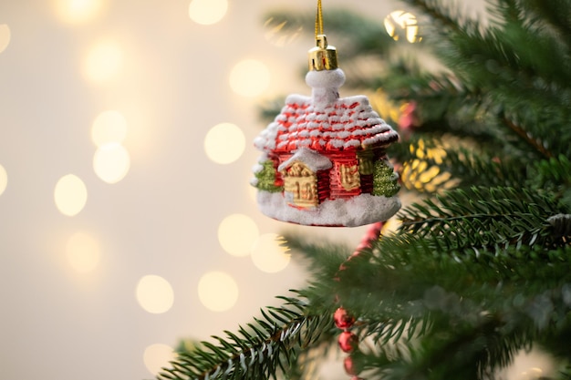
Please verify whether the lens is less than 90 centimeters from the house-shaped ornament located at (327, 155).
yes

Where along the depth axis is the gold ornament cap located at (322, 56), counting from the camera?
41.7 centimeters

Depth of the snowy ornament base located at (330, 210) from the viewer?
41.0 centimeters

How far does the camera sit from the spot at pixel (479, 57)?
31.7 centimeters

